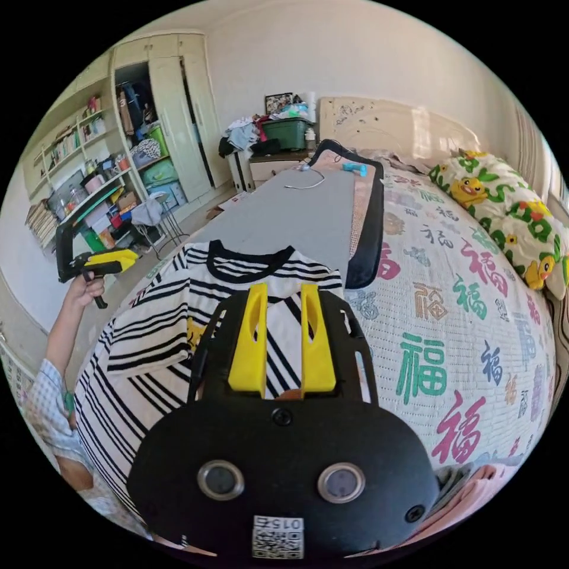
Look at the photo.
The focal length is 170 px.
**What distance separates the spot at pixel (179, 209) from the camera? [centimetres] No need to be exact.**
About 184 centimetres.

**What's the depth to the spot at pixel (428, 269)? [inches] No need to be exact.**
12 inches from the camera.

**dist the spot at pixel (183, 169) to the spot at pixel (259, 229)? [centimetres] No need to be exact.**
I get 210 centimetres.

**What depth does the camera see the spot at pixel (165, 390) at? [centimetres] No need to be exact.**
Estimated at 21 centimetres.

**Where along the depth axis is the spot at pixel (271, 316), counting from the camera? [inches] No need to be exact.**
It's 11 inches away.

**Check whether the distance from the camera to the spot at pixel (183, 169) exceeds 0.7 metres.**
Yes

